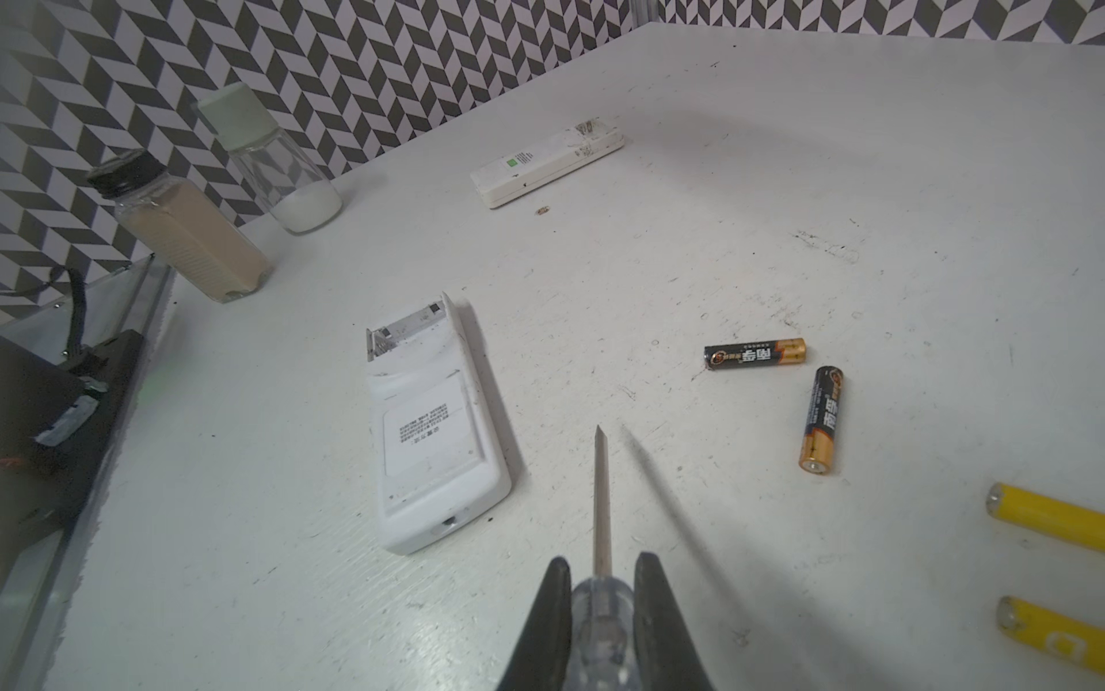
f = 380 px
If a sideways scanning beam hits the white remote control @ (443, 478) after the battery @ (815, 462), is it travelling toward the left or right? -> Left
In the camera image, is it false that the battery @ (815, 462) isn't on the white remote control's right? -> Yes
